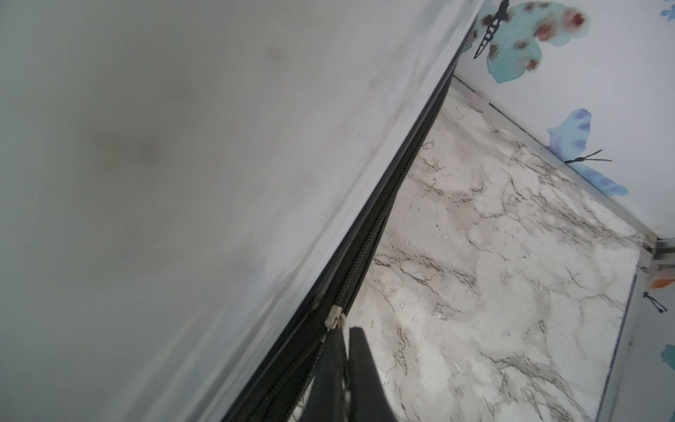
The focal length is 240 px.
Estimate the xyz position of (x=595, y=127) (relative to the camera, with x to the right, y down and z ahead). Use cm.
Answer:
(30.5, -9.1, 27.9)

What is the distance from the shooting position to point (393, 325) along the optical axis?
231 mm

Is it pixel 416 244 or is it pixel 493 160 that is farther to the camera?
pixel 493 160

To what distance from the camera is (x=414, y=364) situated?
0.226 m

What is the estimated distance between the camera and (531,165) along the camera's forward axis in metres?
0.299

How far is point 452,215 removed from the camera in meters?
0.266

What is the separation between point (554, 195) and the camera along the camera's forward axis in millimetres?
294

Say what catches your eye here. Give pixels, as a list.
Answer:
- silver slider [335,318]
- black zipper track [383,218]

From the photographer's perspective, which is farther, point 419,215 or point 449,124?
point 449,124

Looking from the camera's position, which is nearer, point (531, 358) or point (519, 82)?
point (531, 358)

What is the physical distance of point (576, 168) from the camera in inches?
12.42

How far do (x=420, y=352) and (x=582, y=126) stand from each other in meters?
0.317

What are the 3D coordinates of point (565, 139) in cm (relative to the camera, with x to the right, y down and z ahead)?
(29.6, -8.6, 30.7)

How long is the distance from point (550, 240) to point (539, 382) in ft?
0.472

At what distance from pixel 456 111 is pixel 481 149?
5.4 cm

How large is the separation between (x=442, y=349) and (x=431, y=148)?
202 mm

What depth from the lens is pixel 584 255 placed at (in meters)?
0.281

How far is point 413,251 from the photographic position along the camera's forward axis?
9.83 inches
